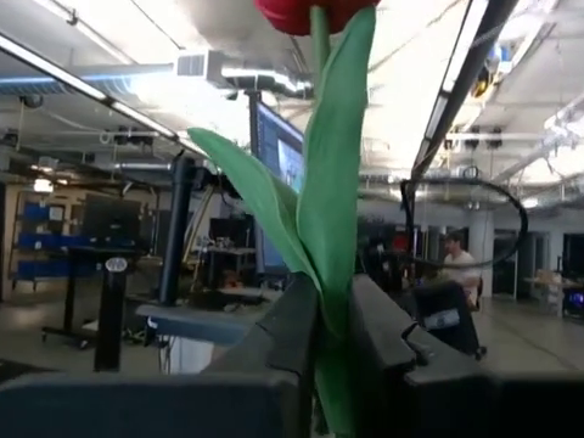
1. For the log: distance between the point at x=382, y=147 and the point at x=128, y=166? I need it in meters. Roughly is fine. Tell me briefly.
Around 3.4 meters.
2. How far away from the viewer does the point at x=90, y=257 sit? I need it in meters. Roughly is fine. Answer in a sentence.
The depth is 3.8 meters.
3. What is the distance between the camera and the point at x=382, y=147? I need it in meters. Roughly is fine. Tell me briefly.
Estimated at 4.9 meters.
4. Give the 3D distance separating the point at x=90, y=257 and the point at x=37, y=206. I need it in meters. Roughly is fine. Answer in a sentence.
I'd say 1.8 meters.
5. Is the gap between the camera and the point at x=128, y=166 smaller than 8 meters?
yes
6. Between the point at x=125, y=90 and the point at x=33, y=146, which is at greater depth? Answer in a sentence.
The point at x=33, y=146, it's more distant.
